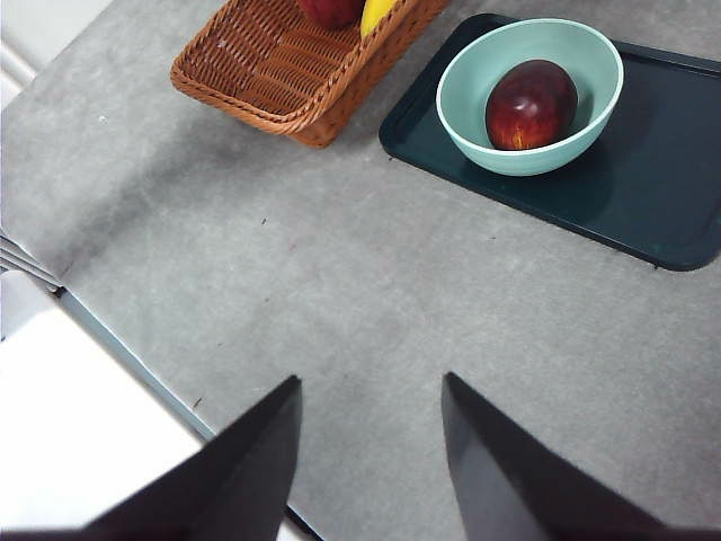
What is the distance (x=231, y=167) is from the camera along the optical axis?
1.594 feet

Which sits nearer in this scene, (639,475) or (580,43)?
(639,475)

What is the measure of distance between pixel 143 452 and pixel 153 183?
0.266 m

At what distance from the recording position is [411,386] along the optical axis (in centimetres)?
33.3

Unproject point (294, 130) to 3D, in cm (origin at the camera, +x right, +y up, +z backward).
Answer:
(-5.8, 10.8, -39.5)

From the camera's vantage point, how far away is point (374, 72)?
0.451 metres

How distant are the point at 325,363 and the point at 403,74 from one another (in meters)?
0.275

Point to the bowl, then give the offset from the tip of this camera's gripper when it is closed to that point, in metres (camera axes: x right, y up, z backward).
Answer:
[496,58], offset (0.094, 0.188, -0.261)

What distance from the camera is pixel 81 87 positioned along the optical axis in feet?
2.108

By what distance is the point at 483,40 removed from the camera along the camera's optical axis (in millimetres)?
373

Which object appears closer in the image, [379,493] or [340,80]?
[379,493]

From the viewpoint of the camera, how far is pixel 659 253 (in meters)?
0.315

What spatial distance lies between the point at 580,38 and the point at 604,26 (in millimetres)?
98

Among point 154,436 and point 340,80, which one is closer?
point 154,436

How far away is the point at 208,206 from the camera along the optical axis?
47.1 cm

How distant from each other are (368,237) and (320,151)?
0.360ft

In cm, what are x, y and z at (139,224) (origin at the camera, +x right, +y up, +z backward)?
(-22.2, 4.3, -49.1)

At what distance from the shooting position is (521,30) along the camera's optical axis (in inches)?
14.49
